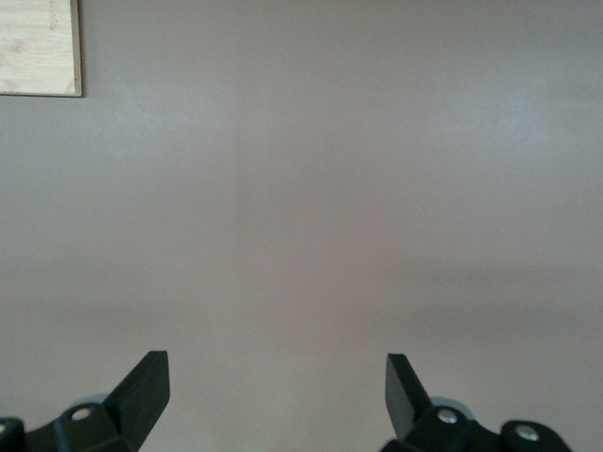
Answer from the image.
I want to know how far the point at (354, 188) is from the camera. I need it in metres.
0.571 metres
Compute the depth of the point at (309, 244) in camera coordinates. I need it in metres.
0.586 metres
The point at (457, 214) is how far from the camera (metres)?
0.572 metres
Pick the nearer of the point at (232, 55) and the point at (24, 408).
the point at (232, 55)
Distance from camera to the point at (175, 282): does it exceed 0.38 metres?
yep
